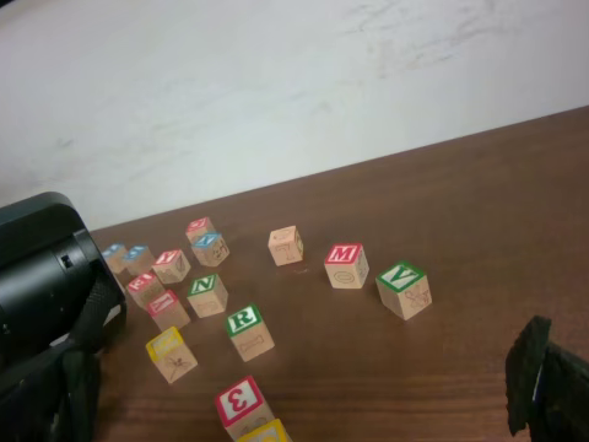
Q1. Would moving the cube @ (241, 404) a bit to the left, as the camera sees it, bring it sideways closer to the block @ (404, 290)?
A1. no

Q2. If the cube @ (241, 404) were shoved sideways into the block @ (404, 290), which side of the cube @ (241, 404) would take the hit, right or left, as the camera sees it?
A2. right

